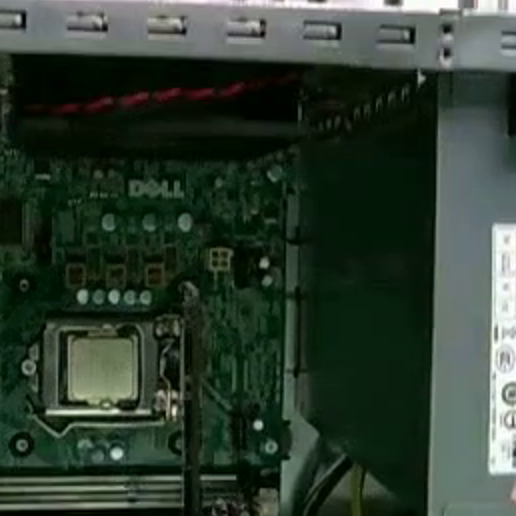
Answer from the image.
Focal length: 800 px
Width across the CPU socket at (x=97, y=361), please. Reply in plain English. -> Something like 2.1 inches.
